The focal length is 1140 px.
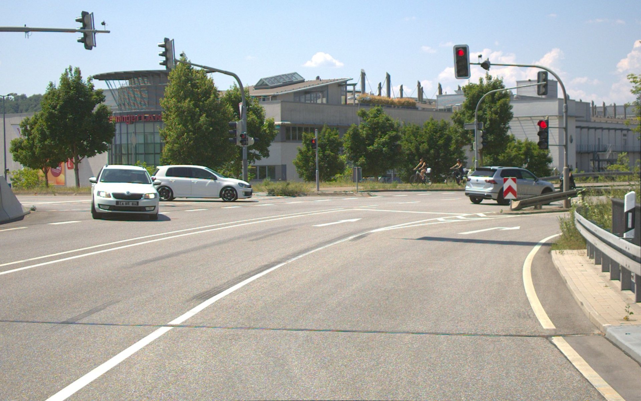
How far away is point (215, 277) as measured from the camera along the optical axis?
1672cm

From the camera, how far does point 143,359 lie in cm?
940

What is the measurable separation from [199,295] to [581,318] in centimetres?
469

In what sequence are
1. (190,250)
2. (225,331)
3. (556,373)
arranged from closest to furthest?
(556,373) → (225,331) → (190,250)

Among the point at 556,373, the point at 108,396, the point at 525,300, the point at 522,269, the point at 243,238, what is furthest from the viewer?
the point at 243,238

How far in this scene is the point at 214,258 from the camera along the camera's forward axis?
790 inches

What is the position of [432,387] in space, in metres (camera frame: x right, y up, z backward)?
(0.83, -1.39, -8.35)

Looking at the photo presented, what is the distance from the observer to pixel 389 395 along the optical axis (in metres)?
8.12

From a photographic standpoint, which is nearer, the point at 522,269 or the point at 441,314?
the point at 441,314

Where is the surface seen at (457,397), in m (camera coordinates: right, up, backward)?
(0.99, -1.41, -8.09)

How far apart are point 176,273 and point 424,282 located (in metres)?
3.74

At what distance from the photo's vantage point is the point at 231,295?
14367 mm

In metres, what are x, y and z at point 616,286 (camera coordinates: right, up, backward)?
(3.89, -1.17, -14.91)

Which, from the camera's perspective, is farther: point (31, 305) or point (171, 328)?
point (31, 305)

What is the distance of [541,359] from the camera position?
9.76m

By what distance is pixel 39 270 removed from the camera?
1689 cm

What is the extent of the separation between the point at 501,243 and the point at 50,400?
19.9m

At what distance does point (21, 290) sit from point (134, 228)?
515 inches

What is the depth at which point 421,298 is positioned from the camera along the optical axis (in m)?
14.4

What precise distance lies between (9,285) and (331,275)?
480 cm

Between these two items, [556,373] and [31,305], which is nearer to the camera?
[556,373]

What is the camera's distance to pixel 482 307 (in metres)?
13.5

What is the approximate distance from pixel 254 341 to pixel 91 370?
197 centimetres
